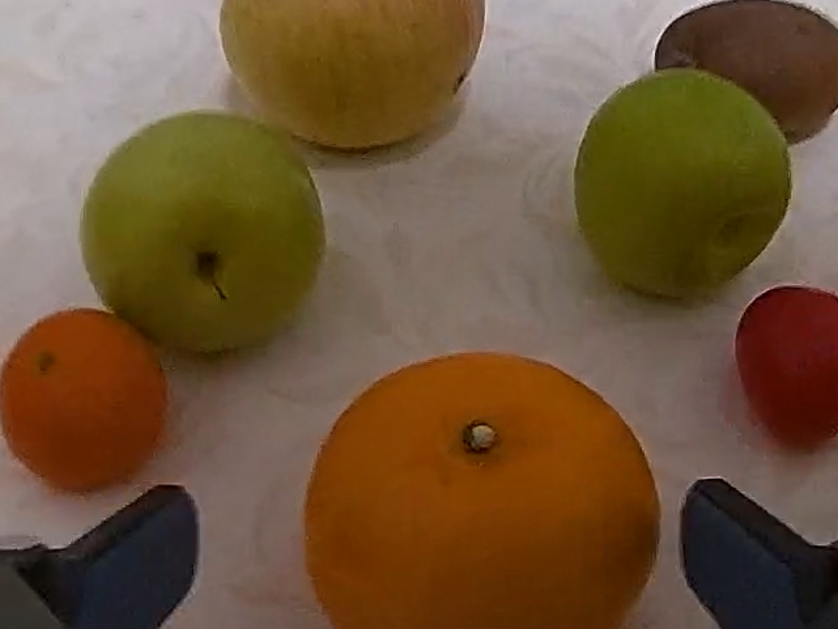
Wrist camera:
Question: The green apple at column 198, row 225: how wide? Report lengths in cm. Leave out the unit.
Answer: 5.3

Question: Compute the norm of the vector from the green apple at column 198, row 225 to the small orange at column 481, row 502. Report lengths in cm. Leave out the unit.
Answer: 8.9

